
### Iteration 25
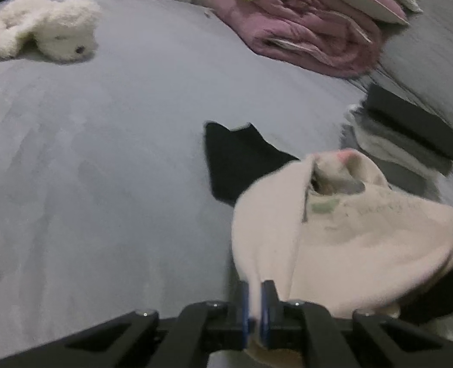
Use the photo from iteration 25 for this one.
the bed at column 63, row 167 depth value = 0.32 metres

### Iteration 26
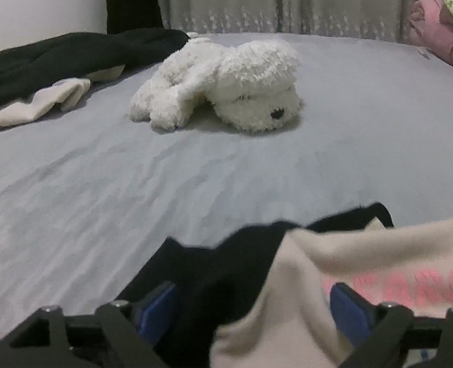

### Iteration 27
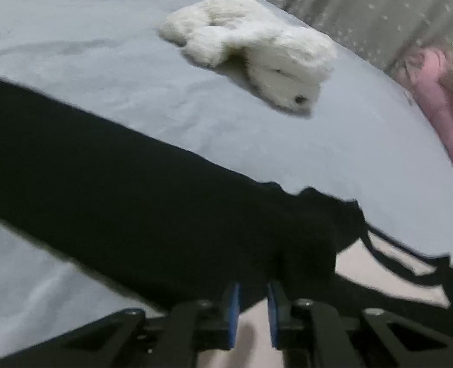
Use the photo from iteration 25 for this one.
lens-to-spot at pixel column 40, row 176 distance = 0.30 metres

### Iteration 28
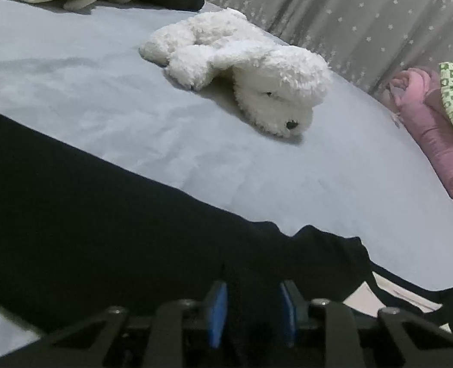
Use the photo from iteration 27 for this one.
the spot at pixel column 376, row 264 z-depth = 0.27 metres
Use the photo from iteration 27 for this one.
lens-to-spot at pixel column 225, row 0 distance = 0.49 metres
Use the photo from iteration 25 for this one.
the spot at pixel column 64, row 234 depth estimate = 0.26 metres
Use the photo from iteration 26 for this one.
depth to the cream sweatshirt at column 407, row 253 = 0.19 metres
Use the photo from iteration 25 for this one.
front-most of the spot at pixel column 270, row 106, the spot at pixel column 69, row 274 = the spot at pixel column 69, row 274
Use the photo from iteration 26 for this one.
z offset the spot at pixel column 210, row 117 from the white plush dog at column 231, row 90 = 0.06 metres
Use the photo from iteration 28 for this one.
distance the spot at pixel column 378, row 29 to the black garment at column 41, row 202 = 2.35 metres
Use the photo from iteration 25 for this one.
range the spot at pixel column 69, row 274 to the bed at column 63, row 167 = 0.14 metres
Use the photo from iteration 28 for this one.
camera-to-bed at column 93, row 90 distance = 0.29 metres
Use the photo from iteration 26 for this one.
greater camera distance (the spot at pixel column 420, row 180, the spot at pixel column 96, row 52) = the spot at pixel column 96, row 52
